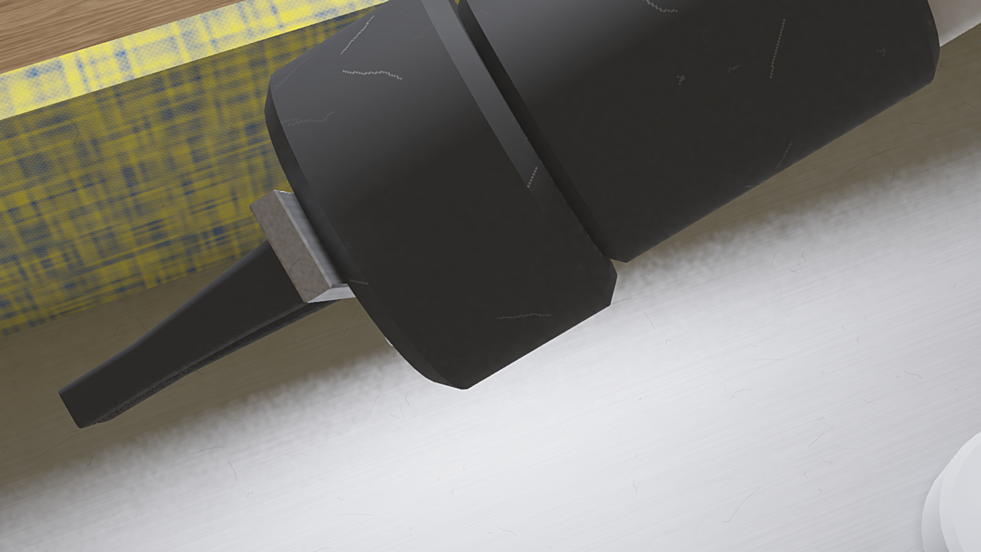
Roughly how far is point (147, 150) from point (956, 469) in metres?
0.36

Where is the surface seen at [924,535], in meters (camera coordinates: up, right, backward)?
(-0.110, 0.184, -0.646)

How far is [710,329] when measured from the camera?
0.70m

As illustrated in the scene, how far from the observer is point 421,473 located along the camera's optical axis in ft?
2.17

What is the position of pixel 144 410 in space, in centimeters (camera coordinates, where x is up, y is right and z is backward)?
(-5.9, -15.3, -67.4)

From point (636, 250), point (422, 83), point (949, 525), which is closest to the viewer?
point (422, 83)

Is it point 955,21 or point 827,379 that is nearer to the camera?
point 955,21

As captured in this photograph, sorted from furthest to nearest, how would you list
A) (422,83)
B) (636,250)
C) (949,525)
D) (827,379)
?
(827,379) → (949,525) → (636,250) → (422,83)

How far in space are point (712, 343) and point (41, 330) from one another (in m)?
0.30

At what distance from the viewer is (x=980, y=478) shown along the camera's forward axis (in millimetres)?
630

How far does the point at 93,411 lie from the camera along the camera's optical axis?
12.23 inches

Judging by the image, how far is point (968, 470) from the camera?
0.63 meters

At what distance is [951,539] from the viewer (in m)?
0.62

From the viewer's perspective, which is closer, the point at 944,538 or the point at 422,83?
the point at 422,83

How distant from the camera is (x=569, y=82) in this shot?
27.6cm

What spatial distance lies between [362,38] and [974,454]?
0.43 meters

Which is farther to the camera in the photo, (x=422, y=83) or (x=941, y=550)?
(x=941, y=550)

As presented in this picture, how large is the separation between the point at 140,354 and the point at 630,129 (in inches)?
4.30

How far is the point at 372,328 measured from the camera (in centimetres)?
69.4

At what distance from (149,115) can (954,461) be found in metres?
0.36

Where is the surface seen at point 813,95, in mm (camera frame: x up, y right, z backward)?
(33, 59, -280)

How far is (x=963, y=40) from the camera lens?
2.551ft

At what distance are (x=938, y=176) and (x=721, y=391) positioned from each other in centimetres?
16.1
